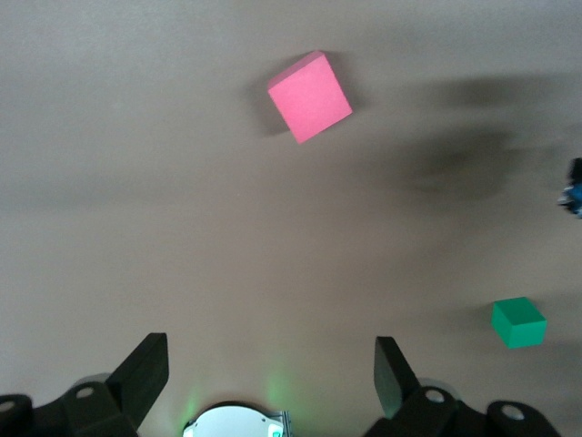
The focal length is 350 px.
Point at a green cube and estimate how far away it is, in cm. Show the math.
Pixel: (518, 322)
Edge pixels: (515, 298), (522, 346)
Span in pixels = √((522 − 515)² + (346 − 298)²) = 49 px
Actual span ≈ 7.1 cm
Distance = focal length × actual span ÷ span in pixels = 350 × 7.1 ÷ 49 = 50.7 cm
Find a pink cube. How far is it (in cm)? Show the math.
Pixel: (306, 93)
Edge pixels: (281, 113), (336, 80)
Span in pixels = √((336 − 281)² + (113 − 80)²) = 64 px
Actual span ≈ 5.9 cm
Distance = focal length × actual span ÷ span in pixels = 350 × 5.9 ÷ 64 = 32.3 cm
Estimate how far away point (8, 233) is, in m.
0.452
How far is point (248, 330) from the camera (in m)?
0.552
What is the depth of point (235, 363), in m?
0.590
